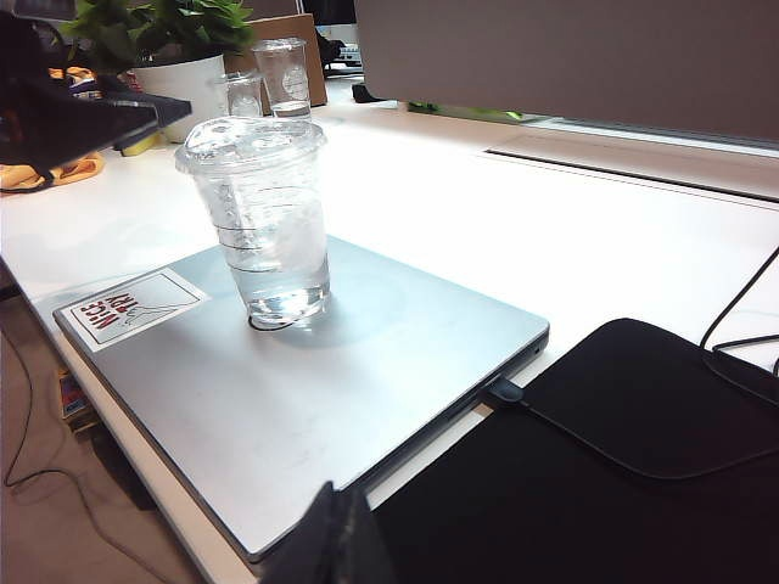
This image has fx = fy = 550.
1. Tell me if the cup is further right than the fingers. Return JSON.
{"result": false}
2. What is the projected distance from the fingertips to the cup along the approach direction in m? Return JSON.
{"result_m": 0.251}
